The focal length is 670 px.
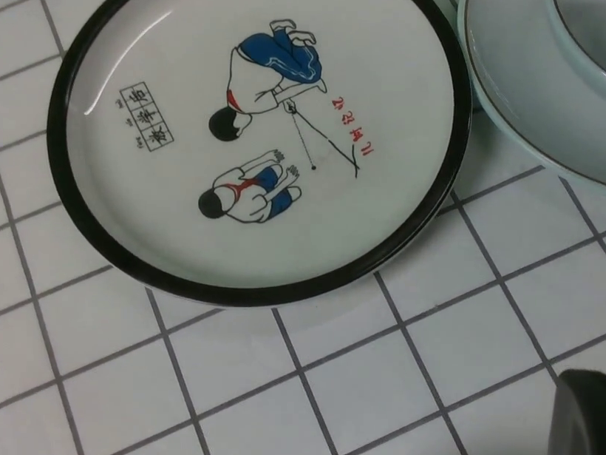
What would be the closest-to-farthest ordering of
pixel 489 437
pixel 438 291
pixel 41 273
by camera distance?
pixel 489 437
pixel 438 291
pixel 41 273

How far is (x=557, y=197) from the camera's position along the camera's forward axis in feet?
0.98

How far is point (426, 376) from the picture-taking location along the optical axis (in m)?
0.28

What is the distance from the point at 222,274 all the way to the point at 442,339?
3.88 inches

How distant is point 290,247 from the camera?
0.30 meters

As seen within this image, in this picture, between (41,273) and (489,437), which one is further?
(41,273)

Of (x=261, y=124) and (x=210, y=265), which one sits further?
(x=261, y=124)

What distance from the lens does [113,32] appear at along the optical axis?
33.4 centimetres

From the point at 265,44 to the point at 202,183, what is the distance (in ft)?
0.26

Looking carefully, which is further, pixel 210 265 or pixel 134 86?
pixel 134 86

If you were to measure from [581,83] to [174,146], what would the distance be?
0.19 m

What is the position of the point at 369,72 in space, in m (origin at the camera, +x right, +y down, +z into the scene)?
(0.032, -0.075, 0.324)

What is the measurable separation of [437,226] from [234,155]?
0.10 m

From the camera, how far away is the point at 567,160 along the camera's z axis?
0.29 meters

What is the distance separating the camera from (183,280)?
0.28m

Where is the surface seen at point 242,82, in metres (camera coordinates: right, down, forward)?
(-0.029, -0.070, 0.330)

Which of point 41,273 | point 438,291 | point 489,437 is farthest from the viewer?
point 41,273

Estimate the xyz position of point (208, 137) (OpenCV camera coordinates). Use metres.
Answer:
(-0.044, -0.043, 0.321)

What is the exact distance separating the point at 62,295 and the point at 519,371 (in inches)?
7.95

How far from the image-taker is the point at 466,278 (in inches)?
11.36

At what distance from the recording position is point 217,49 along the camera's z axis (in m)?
0.34

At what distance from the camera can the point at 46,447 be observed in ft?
0.93

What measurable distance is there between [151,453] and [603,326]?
0.20 meters
